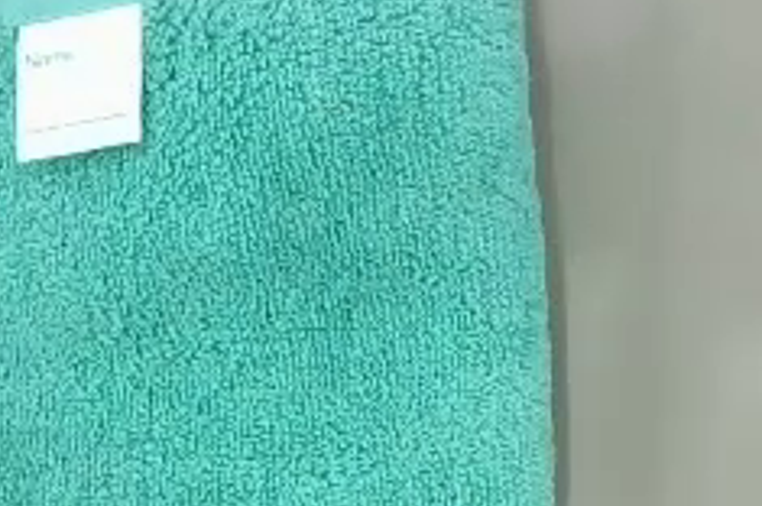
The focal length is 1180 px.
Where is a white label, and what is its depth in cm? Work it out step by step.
Location: (79, 82)
Opposite edges: (79, 17), (79, 154)
Span in pixels = 154 - 17 = 137 px
Physical span ~ 3.1 cm
Distance from the camera = focal length * physical span / span in pixels = 1180 * 3.1 / 137 = 26.7 cm
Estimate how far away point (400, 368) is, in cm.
24.7
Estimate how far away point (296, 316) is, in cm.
25.0
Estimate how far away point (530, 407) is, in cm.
24.4
